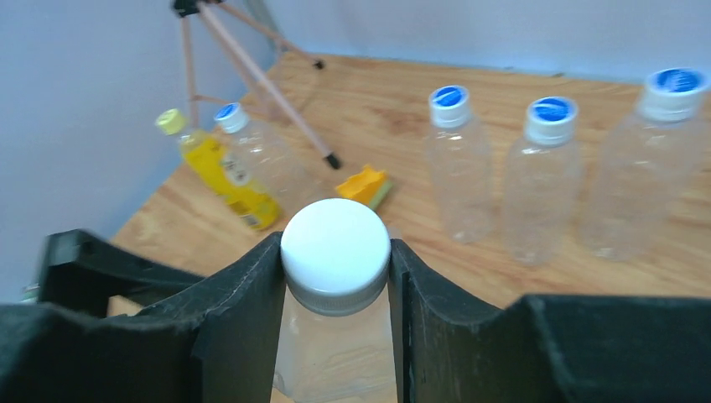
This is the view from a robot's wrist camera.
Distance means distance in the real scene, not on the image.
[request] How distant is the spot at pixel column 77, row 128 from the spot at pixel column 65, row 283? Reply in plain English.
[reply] Approximately 23.2 in.
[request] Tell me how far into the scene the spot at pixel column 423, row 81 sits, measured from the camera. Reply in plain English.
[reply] About 25.7 in.
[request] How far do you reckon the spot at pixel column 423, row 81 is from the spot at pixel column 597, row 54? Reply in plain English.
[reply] It comes to 10.4 in.
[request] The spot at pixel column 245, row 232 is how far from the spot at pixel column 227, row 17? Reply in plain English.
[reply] Somewhere around 20.4 in.
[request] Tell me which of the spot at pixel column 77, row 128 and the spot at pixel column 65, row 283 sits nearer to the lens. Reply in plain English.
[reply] The spot at pixel column 65, row 283, it seems.
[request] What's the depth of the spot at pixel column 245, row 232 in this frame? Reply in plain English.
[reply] Roughly 23.2 in.
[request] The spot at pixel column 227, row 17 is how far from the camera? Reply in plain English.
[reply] It's roughly 31.6 in from the lens.
